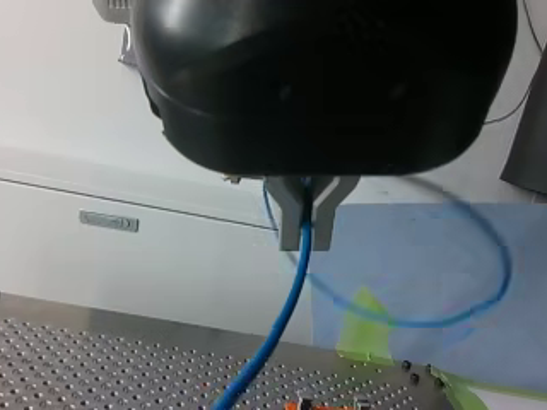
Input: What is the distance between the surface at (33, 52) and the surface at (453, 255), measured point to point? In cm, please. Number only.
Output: 104.8
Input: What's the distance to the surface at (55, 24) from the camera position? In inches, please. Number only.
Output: 48.3
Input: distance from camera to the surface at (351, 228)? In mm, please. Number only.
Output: 1054
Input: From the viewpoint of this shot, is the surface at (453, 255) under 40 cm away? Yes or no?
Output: no
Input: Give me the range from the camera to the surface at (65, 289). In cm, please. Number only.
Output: 107.9
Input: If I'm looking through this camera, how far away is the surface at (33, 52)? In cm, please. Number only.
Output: 123.7
